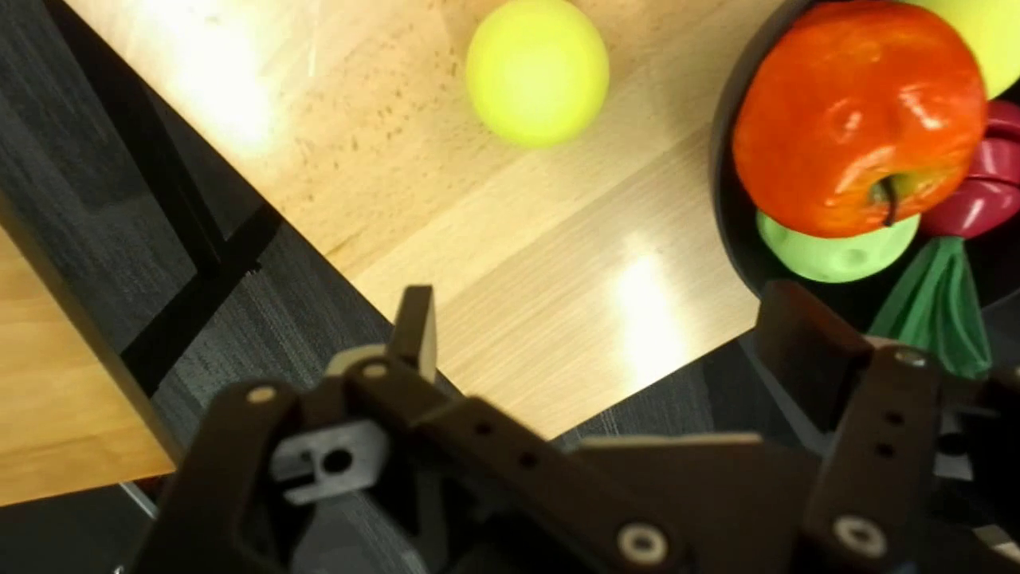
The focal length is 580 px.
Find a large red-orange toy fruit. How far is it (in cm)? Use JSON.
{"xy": [856, 119], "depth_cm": 18.1}
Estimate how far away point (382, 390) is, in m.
0.105
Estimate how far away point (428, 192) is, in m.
0.300
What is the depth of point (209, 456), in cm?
8.8
